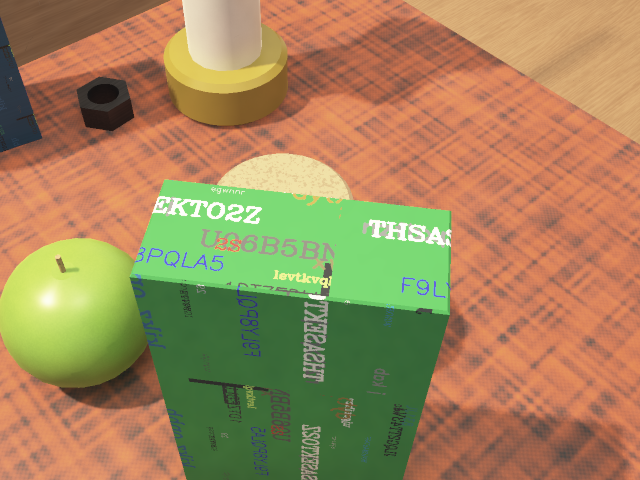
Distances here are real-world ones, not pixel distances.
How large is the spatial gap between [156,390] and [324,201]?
0.184 meters

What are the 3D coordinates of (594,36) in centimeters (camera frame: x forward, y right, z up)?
(184.0, 67.1, 49.8)

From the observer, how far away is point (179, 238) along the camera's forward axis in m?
0.225

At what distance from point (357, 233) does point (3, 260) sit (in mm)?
273

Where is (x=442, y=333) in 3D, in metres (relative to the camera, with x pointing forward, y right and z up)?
(0.218, 0.036, -0.027)

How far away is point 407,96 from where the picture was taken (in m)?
0.524

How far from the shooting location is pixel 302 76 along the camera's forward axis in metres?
0.535

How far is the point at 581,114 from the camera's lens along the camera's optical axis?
517 mm

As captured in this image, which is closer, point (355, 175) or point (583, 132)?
point (355, 175)

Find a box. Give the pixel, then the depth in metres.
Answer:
(292, 329), 0.227 metres

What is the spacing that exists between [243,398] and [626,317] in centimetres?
24.3

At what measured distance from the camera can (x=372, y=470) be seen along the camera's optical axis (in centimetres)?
29.9

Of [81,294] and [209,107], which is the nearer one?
[81,294]

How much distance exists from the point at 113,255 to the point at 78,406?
0.258 feet

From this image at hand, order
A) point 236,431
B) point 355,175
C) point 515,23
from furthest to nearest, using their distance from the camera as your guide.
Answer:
point 515,23
point 355,175
point 236,431

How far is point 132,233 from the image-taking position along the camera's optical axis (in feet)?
1.439

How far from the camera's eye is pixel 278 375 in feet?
0.818

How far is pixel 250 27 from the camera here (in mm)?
466
